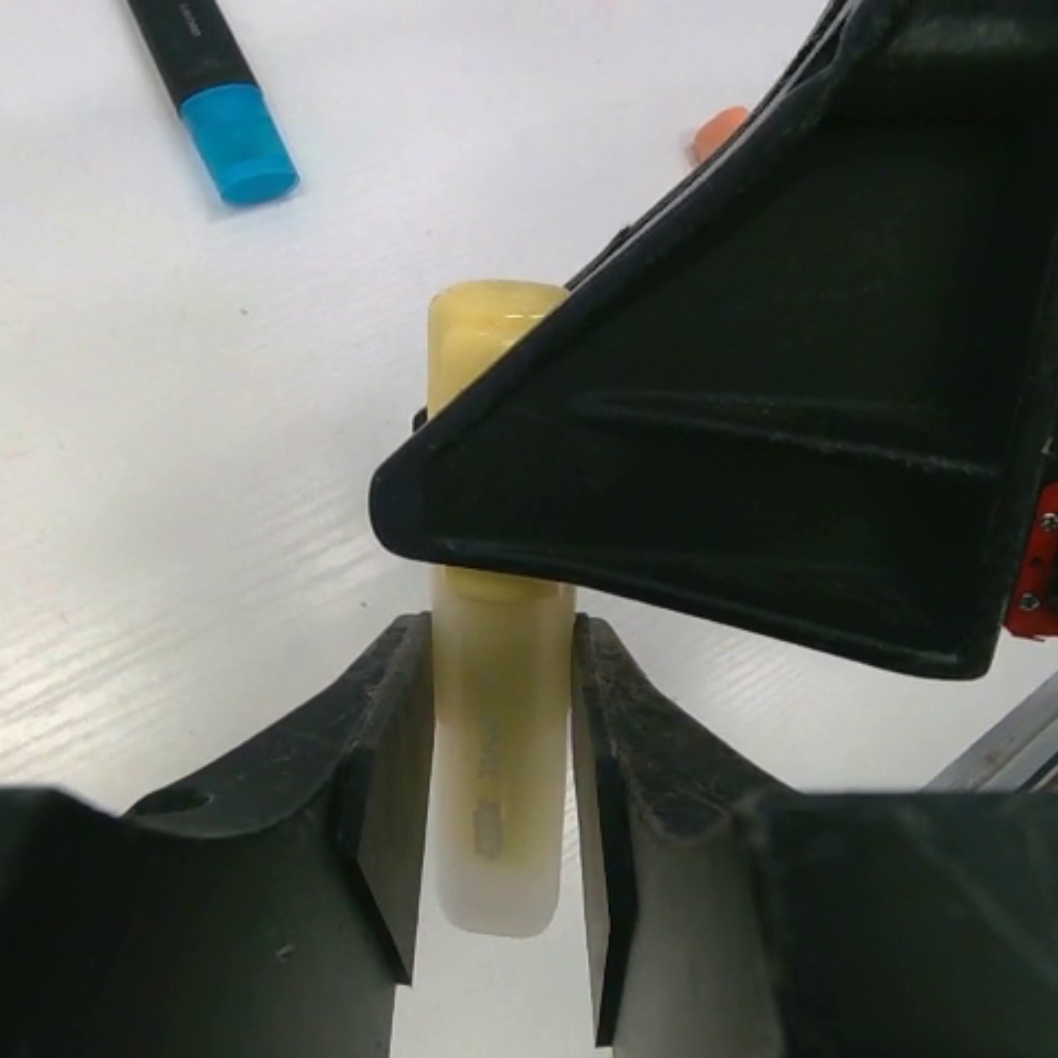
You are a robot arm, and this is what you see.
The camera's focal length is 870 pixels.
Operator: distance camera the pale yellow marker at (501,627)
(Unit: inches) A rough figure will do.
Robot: about 5 inches
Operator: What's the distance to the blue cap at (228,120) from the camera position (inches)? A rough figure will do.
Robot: about 10 inches
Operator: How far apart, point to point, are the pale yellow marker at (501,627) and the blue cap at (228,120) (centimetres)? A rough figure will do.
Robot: about 22 centimetres
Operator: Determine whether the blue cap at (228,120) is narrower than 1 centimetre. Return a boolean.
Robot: false
